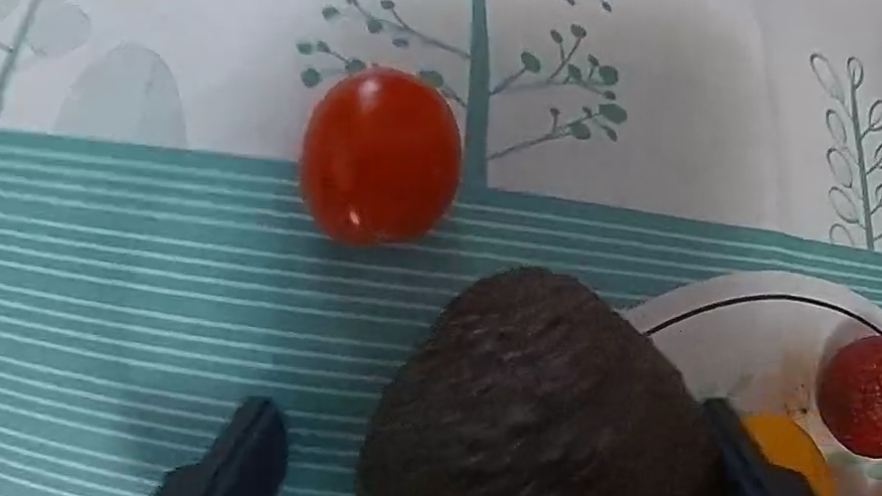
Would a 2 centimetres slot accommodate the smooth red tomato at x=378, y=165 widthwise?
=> no
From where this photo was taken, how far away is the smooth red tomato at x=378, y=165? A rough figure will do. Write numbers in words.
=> eleven centimetres
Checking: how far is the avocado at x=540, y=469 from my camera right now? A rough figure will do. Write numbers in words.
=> eight centimetres
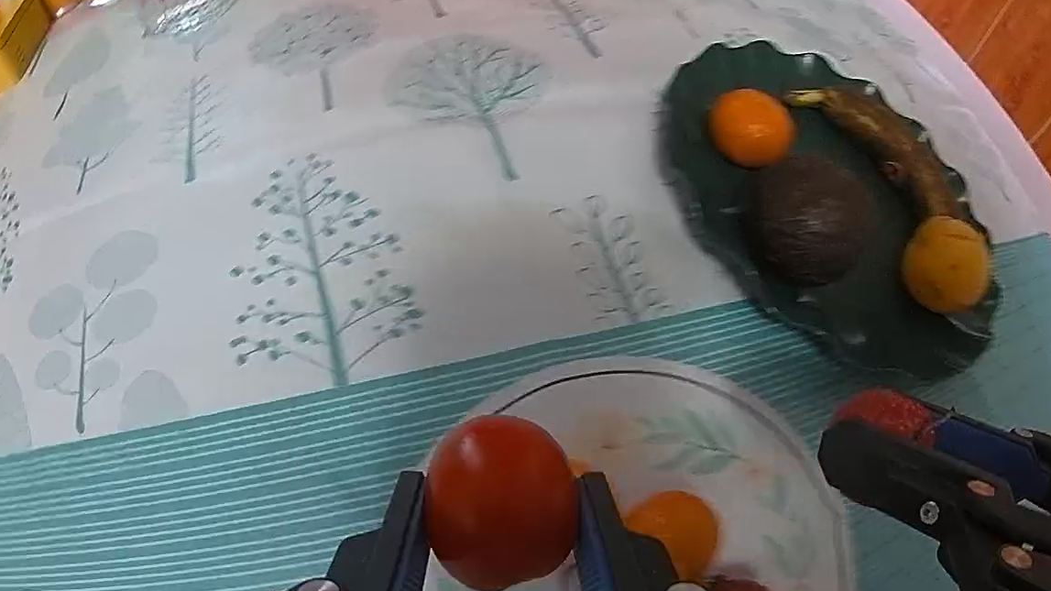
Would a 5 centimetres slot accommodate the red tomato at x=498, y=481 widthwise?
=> yes
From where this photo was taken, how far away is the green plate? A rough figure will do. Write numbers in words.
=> twenty-five centimetres
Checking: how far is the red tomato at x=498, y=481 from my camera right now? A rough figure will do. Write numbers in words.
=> eleven centimetres
